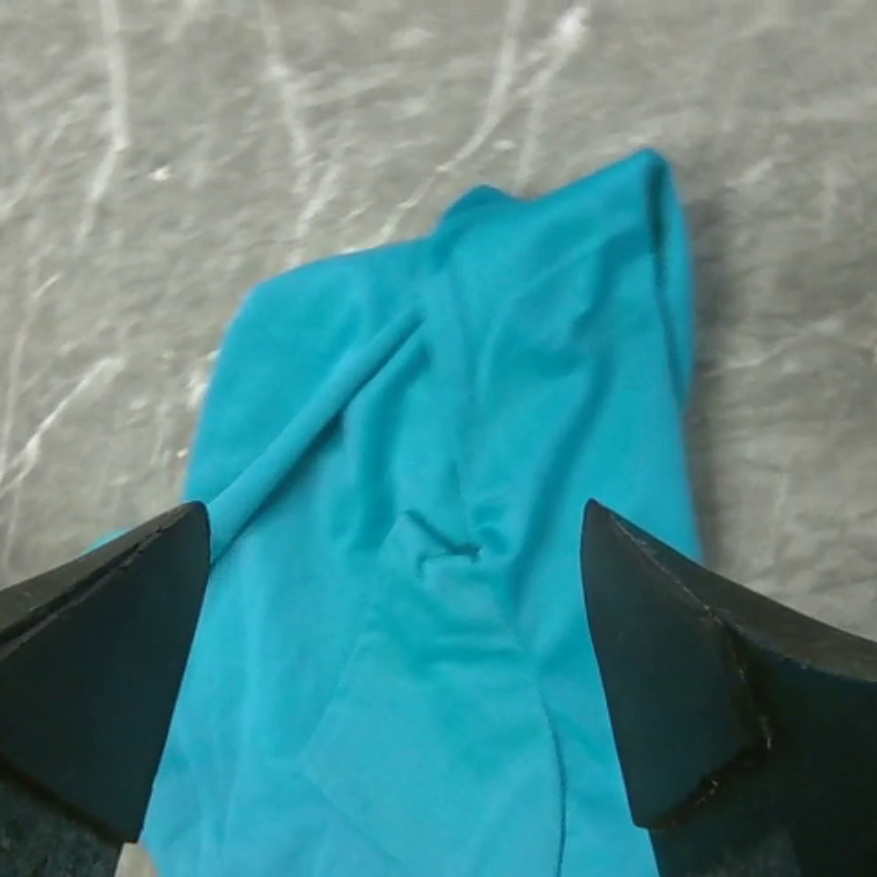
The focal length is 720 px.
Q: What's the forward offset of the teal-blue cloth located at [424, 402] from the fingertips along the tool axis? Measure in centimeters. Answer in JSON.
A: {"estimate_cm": 13.0}
